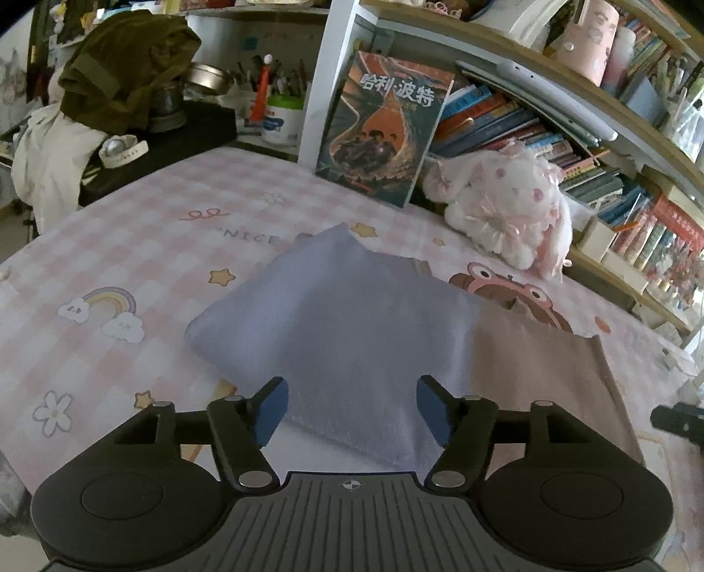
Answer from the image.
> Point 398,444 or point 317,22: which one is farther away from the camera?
point 317,22
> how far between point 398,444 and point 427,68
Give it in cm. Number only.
48.5
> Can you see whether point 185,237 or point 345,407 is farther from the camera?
point 185,237
